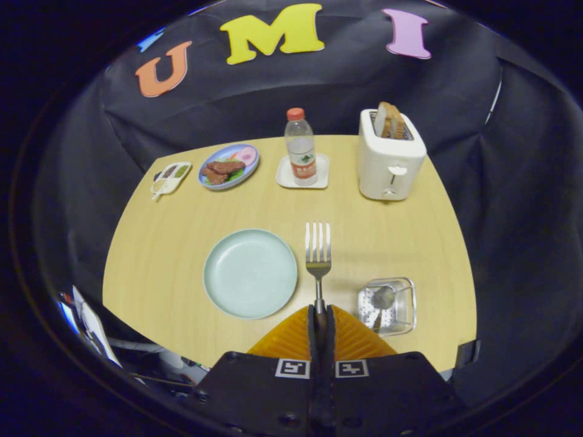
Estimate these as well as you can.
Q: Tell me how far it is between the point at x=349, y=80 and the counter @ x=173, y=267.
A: ~836 mm
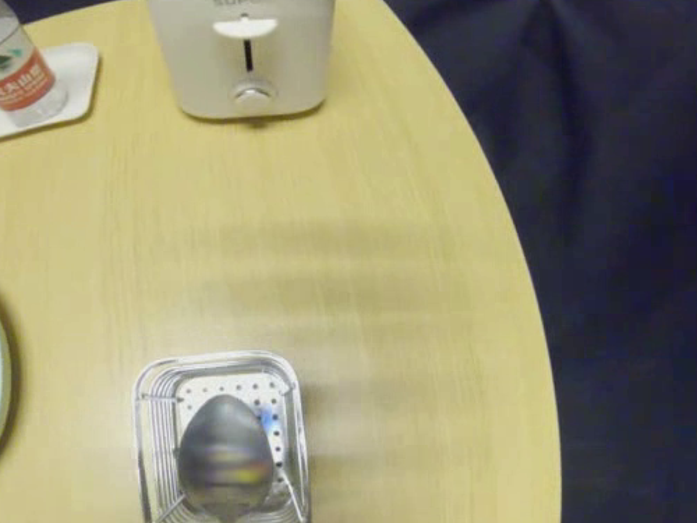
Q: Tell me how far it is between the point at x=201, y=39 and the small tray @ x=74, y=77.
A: ~211 mm
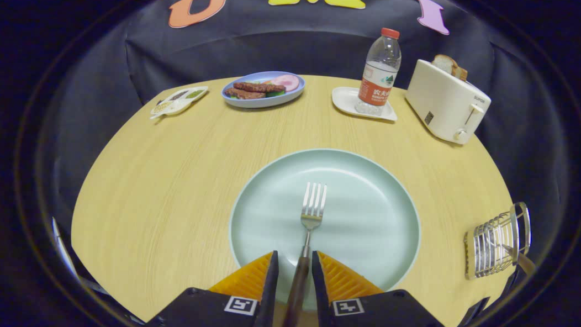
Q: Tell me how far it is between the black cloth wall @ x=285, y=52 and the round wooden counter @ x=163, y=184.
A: ~609 mm
